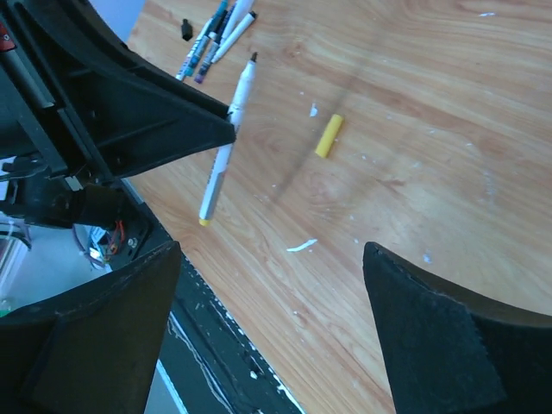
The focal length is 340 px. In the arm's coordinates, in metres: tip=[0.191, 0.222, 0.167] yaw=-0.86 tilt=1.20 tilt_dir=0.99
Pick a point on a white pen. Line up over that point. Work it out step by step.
White pen: at (236, 109)
Spot straight below the gripper: (375, 267)
Offset right in the image ≈ -0.032 m
Offset up in the image ≈ 0.088 m
Image right, in the arm's axes = (cos(yaw), sin(yaw)) = (cos(-0.86), sin(-0.86)) = (0.652, -0.758)
Image up, in the arm's axes = (-sin(yaw), cos(yaw)) = (0.758, 0.652)
Move = offset right × image right + offset up × image up = -0.032 × (0.652, -0.758) + 0.088 × (0.758, 0.652) = (0.046, 0.082) m
New position = tip + move = (0.191, 0.222) + (0.046, 0.082) = (0.237, 0.304) m
Length of the move = √(0.046² + 0.082²) = 0.094 m
Lined up before the move (within 0.02 m)? 0.094 ≥ 0.02, so no
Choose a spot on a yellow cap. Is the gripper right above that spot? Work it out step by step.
Yellow cap: at (332, 128)
Spot straight below the gripper: (375, 267)
Offset right in the image ≈ -0.029 m
Offset up in the image ≈ 0.129 m
Image right, in the arm's axes = (cos(yaw), sin(yaw)) = (cos(-0.86), sin(-0.86)) = (0.652, -0.758)
Image up, in the arm's axes = (-sin(yaw), cos(yaw)) = (0.758, 0.652)
Move = offset right × image right + offset up × image up = -0.029 × (0.652, -0.758) + 0.129 × (0.758, 0.652) = (0.079, 0.106) m
New position = tip + move = (0.191, 0.222) + (0.079, 0.106) = (0.270, 0.328) m
Length of the move = √(0.079² + 0.106²) = 0.132 m
Lined up (within 0.02 m)? 0.132 ≥ 0.02, so no
